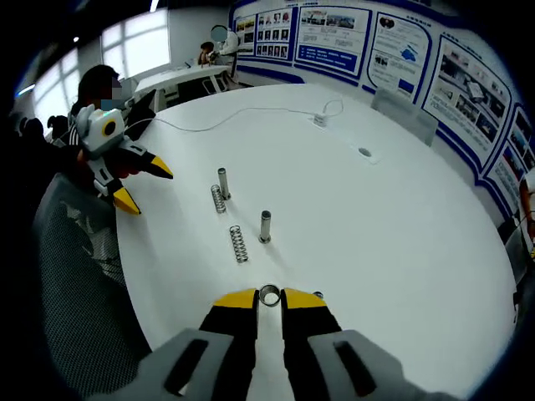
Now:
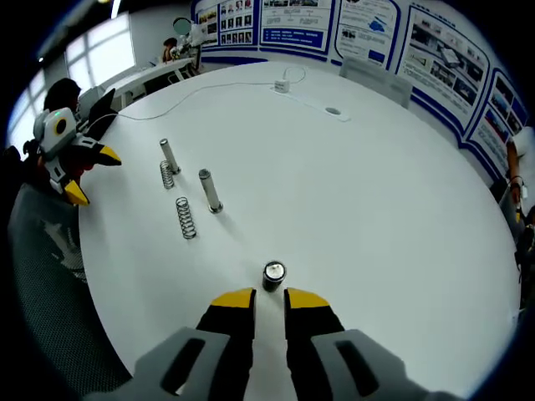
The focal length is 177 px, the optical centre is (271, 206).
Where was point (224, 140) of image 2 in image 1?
[270, 173]
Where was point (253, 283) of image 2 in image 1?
hidden
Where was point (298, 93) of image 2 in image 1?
[334, 127]
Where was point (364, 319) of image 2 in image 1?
[368, 338]
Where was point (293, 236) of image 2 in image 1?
[325, 270]
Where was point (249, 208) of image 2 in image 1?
[292, 242]
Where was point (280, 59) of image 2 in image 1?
[314, 80]
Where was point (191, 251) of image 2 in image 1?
[242, 272]
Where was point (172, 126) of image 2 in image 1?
[216, 143]
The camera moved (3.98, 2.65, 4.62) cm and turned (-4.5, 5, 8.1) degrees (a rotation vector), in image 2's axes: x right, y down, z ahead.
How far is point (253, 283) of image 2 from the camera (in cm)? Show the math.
Match in image 1: hidden, so can't triangulate
Estimated depth ≈ 15.7 cm
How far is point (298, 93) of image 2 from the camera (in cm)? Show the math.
Match in image 1: (334, 127)
Lens distortion: too large to triangulate
Estimated depth ≈ 44.7 cm
